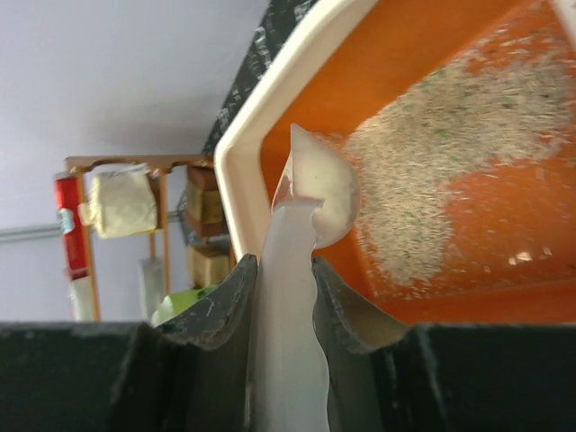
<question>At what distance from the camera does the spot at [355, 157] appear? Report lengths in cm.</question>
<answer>44.0 cm</answer>
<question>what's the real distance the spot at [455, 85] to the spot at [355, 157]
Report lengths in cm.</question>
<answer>14.7 cm</answer>
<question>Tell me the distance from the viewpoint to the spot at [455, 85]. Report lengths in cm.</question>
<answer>32.0 cm</answer>
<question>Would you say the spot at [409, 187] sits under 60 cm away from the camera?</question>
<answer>yep</answer>
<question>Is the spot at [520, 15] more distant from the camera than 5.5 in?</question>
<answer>yep</answer>
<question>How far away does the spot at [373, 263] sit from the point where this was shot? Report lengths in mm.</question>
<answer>435 mm</answer>
